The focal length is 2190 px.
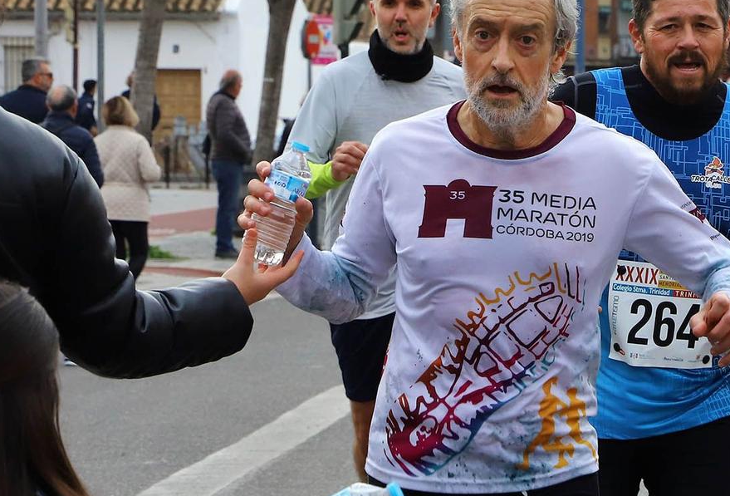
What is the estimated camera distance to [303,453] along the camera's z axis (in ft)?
34.2

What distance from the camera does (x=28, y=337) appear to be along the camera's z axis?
2.69 m

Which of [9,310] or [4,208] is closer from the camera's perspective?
[9,310]

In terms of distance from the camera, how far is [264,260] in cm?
391

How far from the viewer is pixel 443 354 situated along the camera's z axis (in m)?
4.09

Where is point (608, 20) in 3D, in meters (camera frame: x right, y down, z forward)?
(8.85, -8.26, 79.62)

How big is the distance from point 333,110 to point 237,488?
2.66 m

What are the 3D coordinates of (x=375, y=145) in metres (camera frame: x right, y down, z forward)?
(0.02, -0.20, 4.31)

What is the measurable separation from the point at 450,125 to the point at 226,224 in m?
19.2

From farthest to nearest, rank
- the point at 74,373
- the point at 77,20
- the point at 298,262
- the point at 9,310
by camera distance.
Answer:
the point at 77,20 > the point at 74,373 > the point at 298,262 > the point at 9,310

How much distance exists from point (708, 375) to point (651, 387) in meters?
0.14

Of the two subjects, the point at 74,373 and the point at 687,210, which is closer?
the point at 687,210

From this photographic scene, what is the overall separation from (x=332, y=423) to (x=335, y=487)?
76.5 inches

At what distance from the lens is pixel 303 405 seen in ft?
40.3

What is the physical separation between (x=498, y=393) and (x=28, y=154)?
1.09 meters

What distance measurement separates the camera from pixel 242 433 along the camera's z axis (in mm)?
11195

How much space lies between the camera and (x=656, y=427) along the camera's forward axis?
16.7ft

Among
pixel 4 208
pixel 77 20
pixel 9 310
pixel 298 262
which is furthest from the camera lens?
pixel 77 20

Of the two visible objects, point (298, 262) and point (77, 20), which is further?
point (77, 20)

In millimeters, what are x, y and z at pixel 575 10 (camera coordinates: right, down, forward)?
(413, -466, 4306)

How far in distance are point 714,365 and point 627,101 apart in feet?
2.27

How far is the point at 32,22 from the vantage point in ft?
168

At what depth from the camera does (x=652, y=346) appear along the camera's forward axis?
5.14 metres
